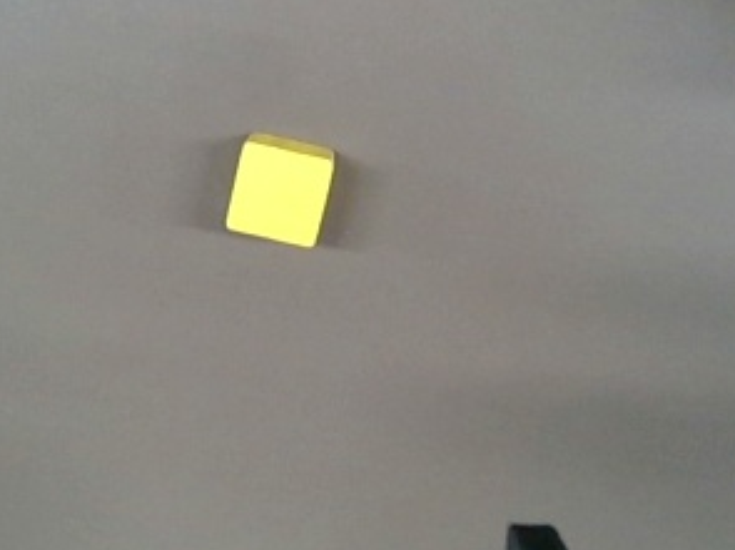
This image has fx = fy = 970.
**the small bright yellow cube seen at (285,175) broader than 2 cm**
Yes.

